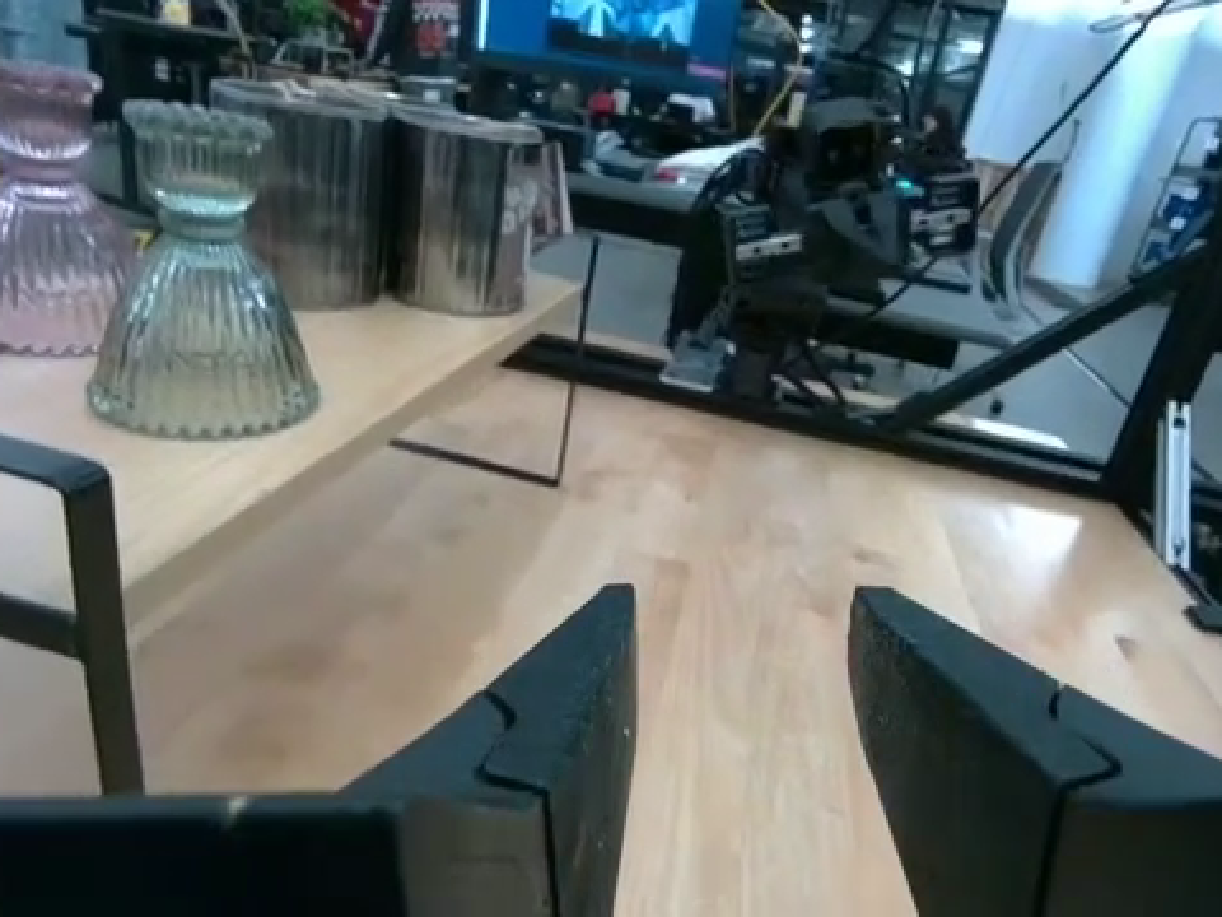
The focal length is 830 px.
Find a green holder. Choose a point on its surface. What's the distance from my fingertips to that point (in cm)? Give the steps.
Where the fingertips would meet: pixel (737, 612), depth ≈ 11.0 cm
Green holder: pixel (197, 281), depth ≈ 25.1 cm
Ahead = object depth - fingertip depth = 25.1 - 11.0 = 14.1 cm
Right of the fingertips ≈ -15.2 cm
Down from the fingertips ≈ -7.6 cm
Total distance = √(ahead² + right² + down²) = √(14.1² + (-15.2)² + (-7.6)²) = 22.1 cm
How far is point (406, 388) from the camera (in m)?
0.323
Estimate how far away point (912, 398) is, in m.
0.773
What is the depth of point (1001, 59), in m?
3.218
